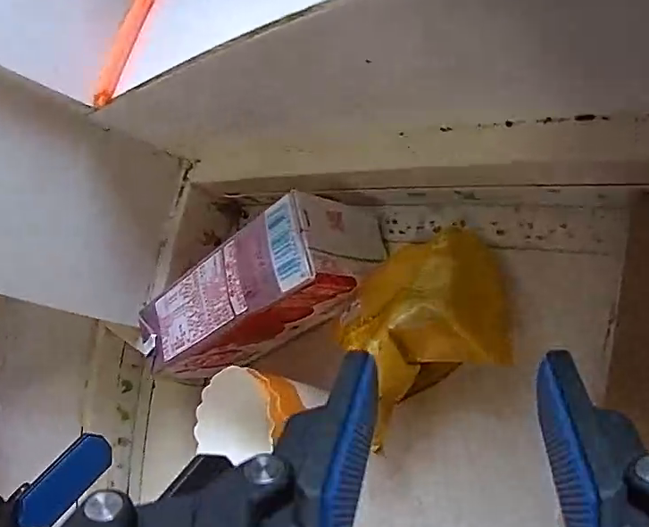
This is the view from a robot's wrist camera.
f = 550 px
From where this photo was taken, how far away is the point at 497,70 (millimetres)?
It's 134 mm away.
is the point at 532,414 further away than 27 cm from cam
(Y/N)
N.
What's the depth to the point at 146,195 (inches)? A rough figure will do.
That's 12 in.
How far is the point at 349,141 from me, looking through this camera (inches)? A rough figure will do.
That's 8 in.
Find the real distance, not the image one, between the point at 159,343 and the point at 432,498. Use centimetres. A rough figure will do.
Just about 15 cm.
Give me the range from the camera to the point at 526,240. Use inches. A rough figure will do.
8 in.
